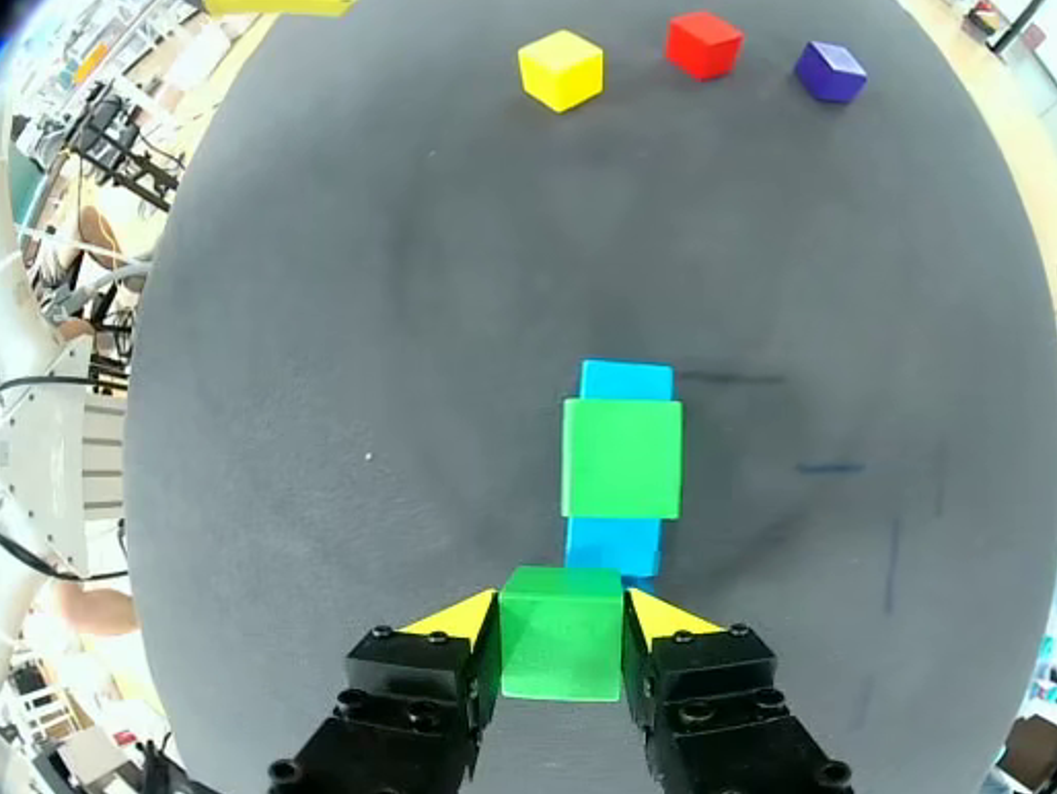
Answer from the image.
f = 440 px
The green cube located at (x=620, y=443) width? Report lengths in mm. Format: JSON
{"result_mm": 30}
Does the green cube located at (x=620, y=443) or the yellow cube located at (x=560, y=66) sit farther from the camera? Format: JSON
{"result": "yellow cube"}
